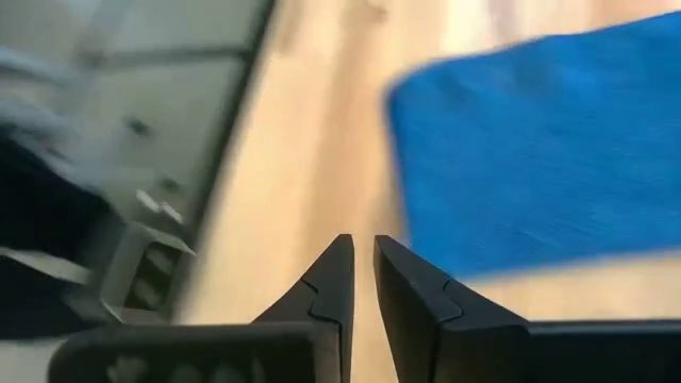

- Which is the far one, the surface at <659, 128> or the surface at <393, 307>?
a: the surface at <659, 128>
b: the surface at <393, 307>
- a
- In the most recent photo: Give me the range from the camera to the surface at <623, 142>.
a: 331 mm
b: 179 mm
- b
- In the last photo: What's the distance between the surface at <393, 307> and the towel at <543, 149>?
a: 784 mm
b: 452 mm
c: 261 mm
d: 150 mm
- d
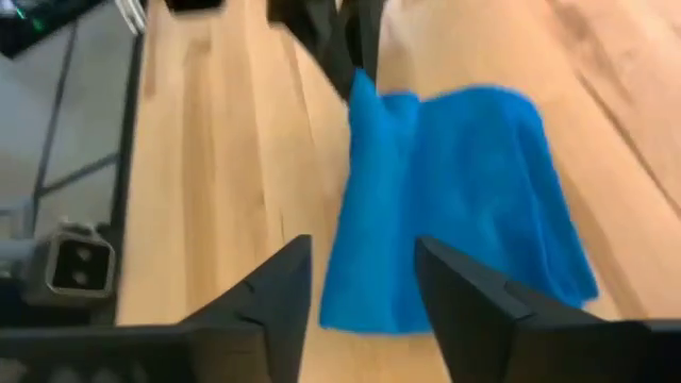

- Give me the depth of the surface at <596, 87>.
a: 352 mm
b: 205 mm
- b
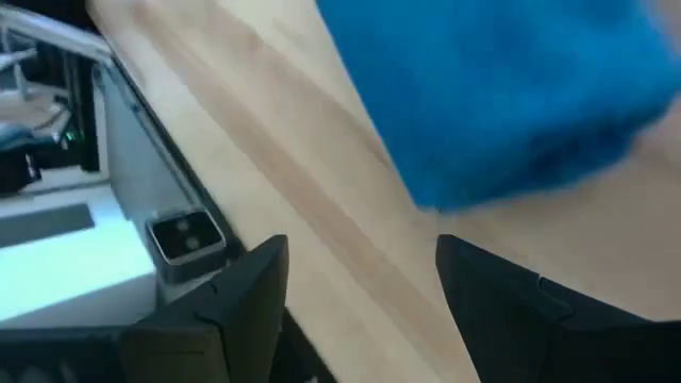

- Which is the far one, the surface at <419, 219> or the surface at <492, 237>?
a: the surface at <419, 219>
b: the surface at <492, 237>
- a
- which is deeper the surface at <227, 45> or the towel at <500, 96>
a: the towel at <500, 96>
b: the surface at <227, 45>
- b
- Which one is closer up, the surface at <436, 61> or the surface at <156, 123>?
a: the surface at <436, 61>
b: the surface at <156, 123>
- a
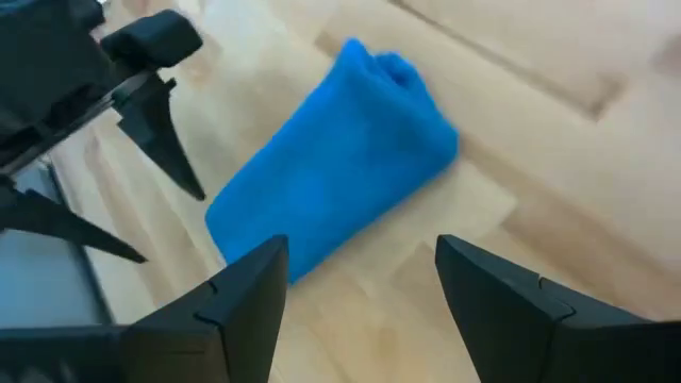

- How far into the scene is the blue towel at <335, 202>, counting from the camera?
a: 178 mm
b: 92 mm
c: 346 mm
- a
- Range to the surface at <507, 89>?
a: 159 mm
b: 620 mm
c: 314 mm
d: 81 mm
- a
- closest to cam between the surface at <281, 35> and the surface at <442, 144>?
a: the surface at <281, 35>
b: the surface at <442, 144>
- b
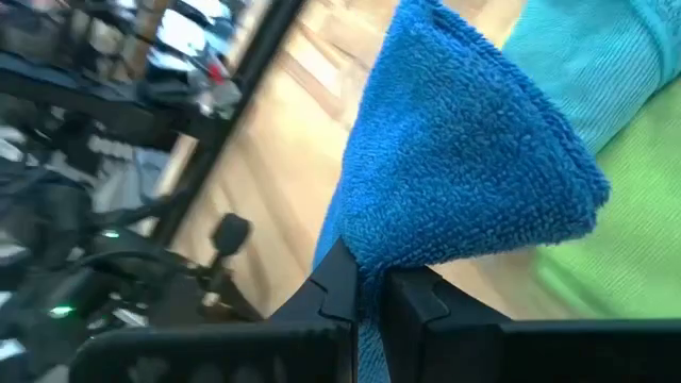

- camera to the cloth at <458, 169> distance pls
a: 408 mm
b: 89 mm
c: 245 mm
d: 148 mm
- b
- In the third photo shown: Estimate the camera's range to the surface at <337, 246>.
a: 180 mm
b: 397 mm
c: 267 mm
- a
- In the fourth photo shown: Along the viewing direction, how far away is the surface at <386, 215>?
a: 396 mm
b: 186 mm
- b
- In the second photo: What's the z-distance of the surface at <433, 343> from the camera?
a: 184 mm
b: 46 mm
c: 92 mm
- a
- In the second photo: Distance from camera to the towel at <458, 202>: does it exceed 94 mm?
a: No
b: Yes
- b
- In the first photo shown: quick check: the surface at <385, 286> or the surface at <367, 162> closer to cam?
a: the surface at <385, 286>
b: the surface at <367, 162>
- a
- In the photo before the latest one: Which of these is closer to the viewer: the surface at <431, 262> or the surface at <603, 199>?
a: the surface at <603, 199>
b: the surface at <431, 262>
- a
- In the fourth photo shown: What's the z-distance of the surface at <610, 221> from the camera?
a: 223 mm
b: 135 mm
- b
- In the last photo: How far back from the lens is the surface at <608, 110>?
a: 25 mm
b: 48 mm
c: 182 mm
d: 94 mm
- c
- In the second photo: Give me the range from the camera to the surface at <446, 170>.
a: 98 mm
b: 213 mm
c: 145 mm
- b
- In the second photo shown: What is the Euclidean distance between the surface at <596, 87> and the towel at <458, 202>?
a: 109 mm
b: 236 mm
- a
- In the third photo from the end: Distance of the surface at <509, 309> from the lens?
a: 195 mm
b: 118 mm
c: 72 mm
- c
